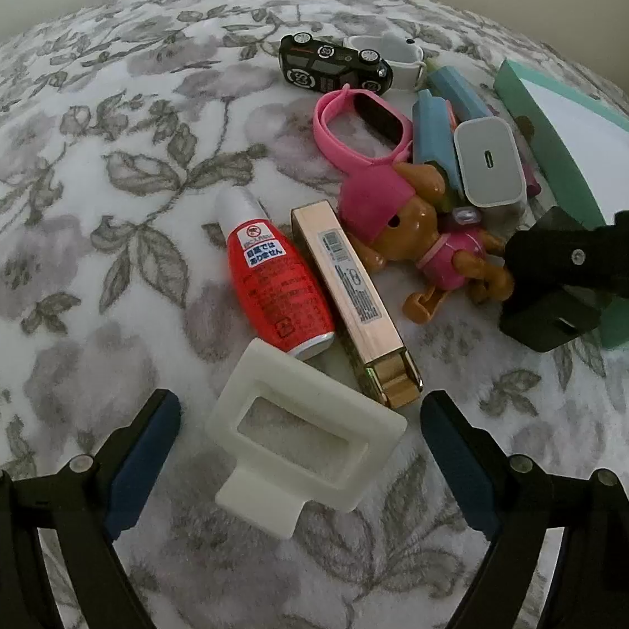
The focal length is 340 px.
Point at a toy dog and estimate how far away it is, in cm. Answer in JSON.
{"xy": [416, 237], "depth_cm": 11.7}
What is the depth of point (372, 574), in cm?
9.2
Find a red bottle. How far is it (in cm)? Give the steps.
Pixel: (275, 282)
Opposite edges: (234, 290), (301, 257)
Size in the image = √((301 − 234)² + (290 − 257)²) = 75 px
True size ≈ 2.7 cm
Depth = focal length × true size / size in the image = 340 × 2.7 / 75 = 12.2 cm
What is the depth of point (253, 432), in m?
0.112
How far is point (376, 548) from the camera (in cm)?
9.7
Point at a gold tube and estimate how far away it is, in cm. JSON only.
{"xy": [355, 304], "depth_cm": 11.1}
